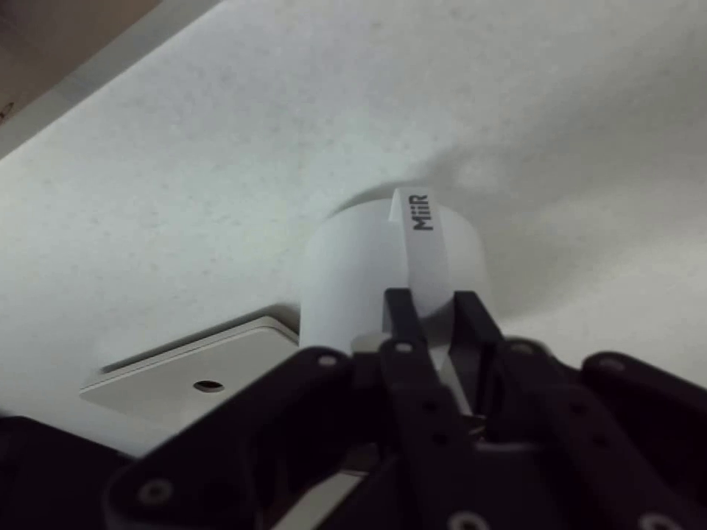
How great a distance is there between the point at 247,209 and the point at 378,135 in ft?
0.250

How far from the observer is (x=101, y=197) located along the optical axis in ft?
0.837

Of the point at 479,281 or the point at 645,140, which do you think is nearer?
the point at 479,281

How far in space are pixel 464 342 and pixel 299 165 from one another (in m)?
0.123

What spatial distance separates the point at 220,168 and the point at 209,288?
9.6 cm

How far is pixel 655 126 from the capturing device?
224 millimetres

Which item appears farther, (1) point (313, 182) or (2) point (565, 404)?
(1) point (313, 182)

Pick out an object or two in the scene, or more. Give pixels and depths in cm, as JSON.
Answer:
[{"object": "tray", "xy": [252, 353], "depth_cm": 33.0}]

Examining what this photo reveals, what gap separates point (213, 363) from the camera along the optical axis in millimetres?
338

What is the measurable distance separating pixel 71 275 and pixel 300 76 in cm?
18.9

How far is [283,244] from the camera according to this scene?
283mm

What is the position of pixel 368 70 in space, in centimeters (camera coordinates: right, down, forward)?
(0.6, -7.3, 20.4)

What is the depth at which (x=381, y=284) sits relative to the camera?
197mm

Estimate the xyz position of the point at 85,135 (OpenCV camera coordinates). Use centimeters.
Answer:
(-11.4, -5.5, 22.7)

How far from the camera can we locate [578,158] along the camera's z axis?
23.8cm

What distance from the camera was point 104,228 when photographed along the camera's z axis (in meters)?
0.272

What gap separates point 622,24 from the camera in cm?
19.0

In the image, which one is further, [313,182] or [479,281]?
[313,182]
